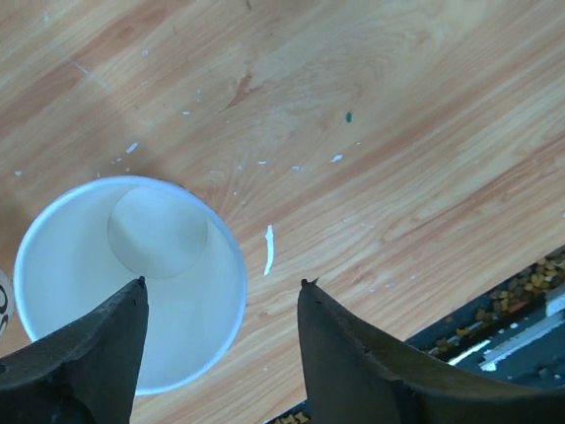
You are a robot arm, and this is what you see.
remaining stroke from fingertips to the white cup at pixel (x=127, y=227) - 3.6 in.
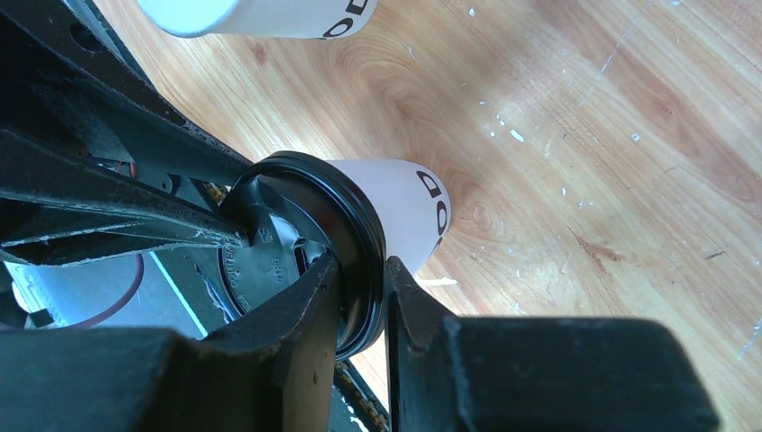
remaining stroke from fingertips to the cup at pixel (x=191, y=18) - 3.1 in.
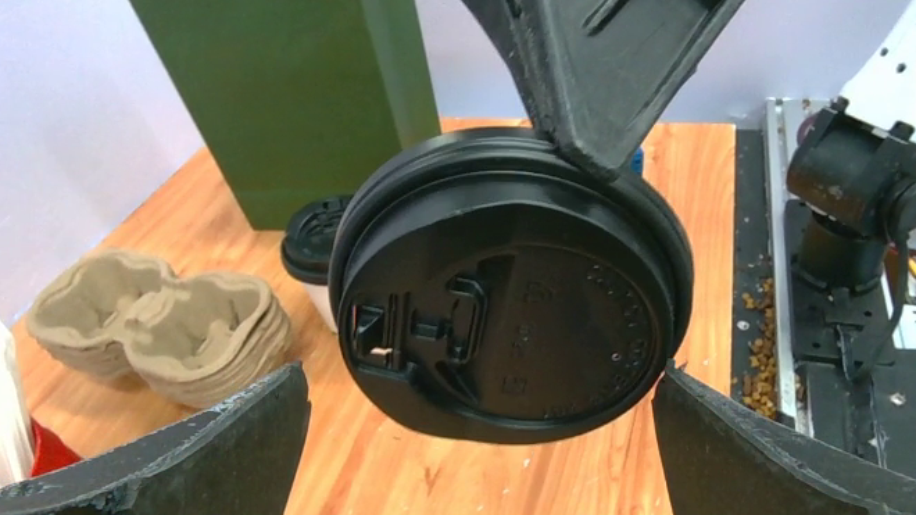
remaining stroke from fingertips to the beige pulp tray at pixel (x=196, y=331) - 8.7 in.
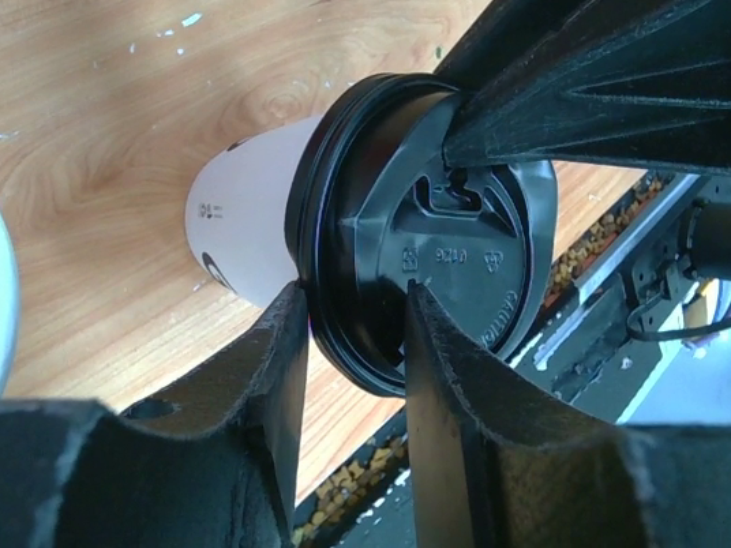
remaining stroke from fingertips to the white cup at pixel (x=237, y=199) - 1.7 in.
